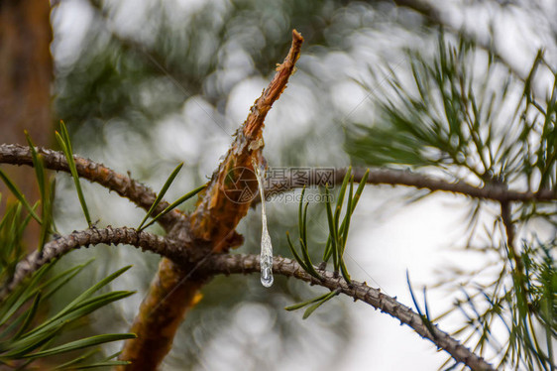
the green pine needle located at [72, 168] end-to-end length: 0.042 meters
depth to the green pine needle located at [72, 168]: 0.254 meters
